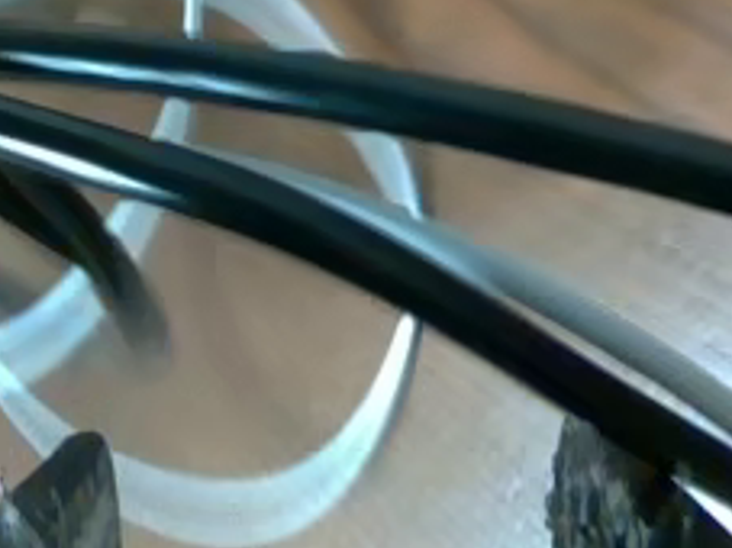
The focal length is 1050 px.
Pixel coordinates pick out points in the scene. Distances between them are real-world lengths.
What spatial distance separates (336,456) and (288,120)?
0.232 feet

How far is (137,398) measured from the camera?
0.273 m

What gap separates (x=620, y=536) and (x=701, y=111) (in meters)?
0.097

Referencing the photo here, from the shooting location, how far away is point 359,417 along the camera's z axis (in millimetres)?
216

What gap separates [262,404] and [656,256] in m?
0.103

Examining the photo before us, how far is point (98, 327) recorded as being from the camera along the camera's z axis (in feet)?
0.930

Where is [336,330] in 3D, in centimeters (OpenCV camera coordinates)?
(-0.6, 1.1, 21.8)

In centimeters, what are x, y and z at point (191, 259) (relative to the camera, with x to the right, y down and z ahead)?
(-4.2, -0.4, 25.1)

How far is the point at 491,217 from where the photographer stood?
0.616 ft

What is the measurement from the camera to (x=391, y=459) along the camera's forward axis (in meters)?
0.211

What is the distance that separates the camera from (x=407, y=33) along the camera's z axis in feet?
0.646

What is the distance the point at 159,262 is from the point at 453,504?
3.99 inches

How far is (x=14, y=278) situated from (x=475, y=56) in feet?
0.603

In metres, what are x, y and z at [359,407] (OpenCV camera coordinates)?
(-0.002, 0.026, 0.216)

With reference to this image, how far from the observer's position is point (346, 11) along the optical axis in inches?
8.18

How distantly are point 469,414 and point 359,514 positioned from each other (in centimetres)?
3.8

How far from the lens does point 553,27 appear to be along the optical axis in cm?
17.5

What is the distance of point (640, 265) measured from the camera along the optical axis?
169mm
